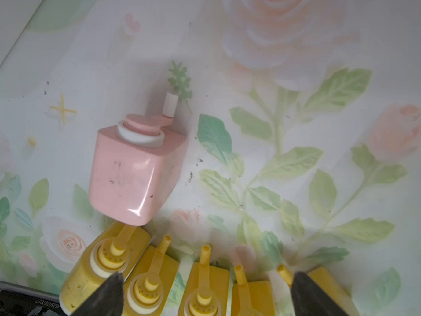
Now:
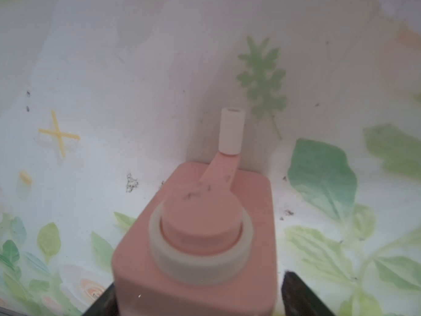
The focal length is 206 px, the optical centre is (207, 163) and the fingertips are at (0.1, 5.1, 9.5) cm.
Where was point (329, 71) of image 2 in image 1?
[209, 79]
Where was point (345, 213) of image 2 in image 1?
[228, 159]
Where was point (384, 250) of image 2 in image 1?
[252, 183]
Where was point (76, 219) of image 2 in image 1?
[64, 173]
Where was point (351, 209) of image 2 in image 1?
[231, 156]
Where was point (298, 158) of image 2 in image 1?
[201, 125]
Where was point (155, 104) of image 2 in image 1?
[124, 92]
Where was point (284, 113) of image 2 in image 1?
[192, 100]
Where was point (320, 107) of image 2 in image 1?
[208, 97]
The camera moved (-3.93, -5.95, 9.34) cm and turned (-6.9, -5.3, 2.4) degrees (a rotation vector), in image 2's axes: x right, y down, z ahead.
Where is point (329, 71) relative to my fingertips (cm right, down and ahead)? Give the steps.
Match in image 1: (209, 79)
Lens distortion: small
With the camera's turn undone = (209, 79) rotated by (6.9, 5.3, -2.4) degrees = (225, 48)
Shift in x = 225 − 329 = -104 px
Pixels from centre = 225 − 207 = 18 px
Depth = (focal length × move right − pixels from centre × move ahead) / shift = (206 × (-3.93) − 18 × 9.34) / (-104) = (-809.58 − 168.12) / (-104) = -977.7 / (-104) = 9.4 cm
Right of the camera ≈ 5.6 cm
Down from the camera ≈ -3.9 cm
Offset = (right, down, depth) − fingertips = (5.6, -3.9, 9.4) − (0.1, 5.1, 9.5) = (5.5, -9.0, -0.1) cm
Would closing now pinch that exact spot? no
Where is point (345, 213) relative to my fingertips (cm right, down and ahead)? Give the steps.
Match in image 1: (228, 159)
Lens distortion: small
With the camera's turn undone = (228, 159) rotated by (6.9, 5.3, -2.4) degrees = (247, 132)
Shift in x = 247 − 345 = -98 px
Pixels from centre = 247 − 207 = 40 px
Depth = (focal length × move right − pixels from centre × move ahead) / shift = (206 × (-3.93) − 40 × 9.34) / (-98) = (-809.58 − 373.6) / (-98) = -1183.18 / (-98) = 12.1 cm
Right of the camera ≈ 8.2 cm
Down from the camera ≈ 2.7 cm
Offset = (right, down, depth) − fingertips = (8.2, 2.7, 12.1) − (0.1, 5.1, 9.5) = (8.1, -2.4, 2.6) cm
Would closing now pinch that exact spot? no
